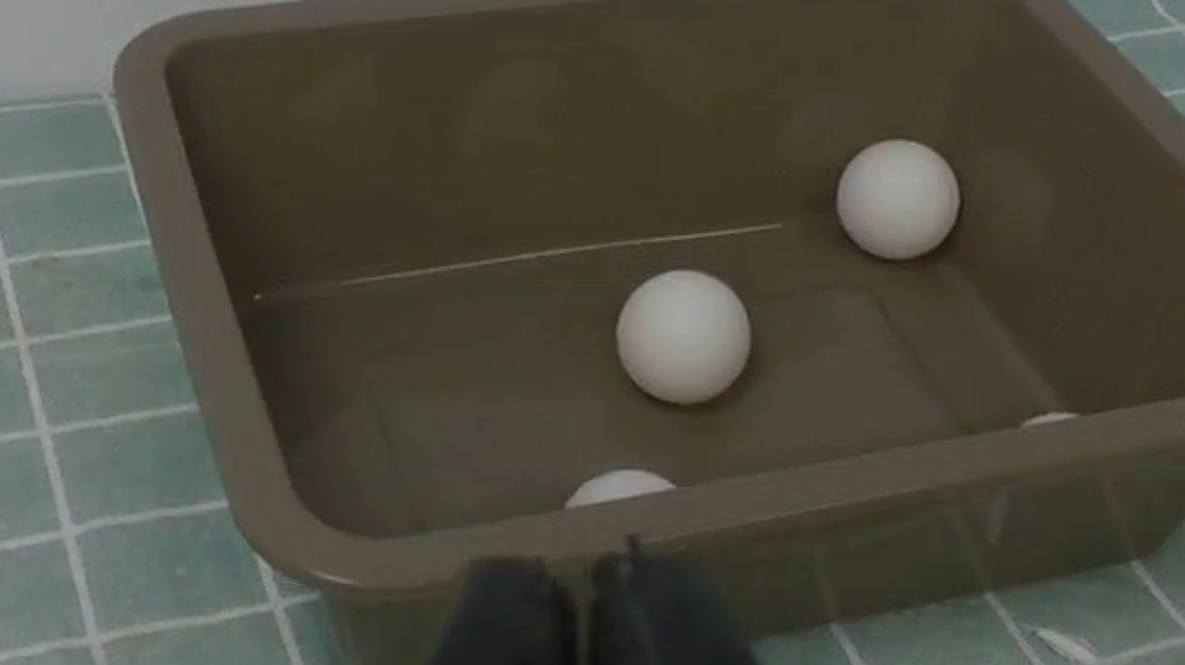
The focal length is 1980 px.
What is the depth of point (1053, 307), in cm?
61.1
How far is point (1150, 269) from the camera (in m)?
0.569
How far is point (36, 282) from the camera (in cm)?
61.4
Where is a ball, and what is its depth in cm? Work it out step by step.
Location: (686, 320)
Endpoints: (682, 271), (682, 404)
Apparent size = 404 − 271 = 133 px
Physical size ≈ 3.8 cm
Distance = focal length × physical size ÷ apparent size = 1980 × 3.8 ÷ 133 = 56.6 cm
